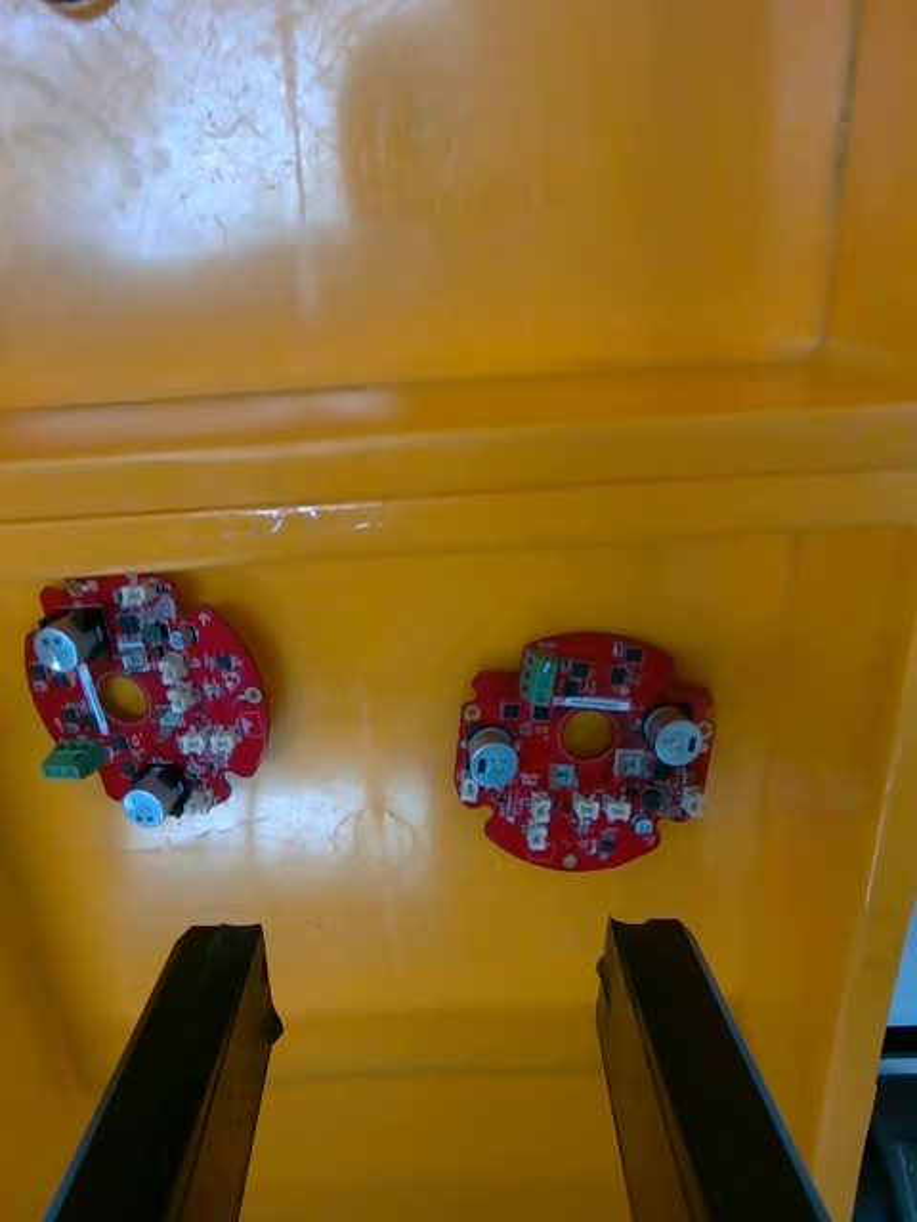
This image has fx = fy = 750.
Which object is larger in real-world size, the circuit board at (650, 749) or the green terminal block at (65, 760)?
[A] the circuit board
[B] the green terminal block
[A]

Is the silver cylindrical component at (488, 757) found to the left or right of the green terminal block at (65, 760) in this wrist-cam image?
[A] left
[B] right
[B]

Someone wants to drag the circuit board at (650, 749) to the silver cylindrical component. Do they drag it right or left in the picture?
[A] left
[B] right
[A]

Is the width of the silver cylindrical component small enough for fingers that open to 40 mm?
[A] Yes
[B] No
[A]

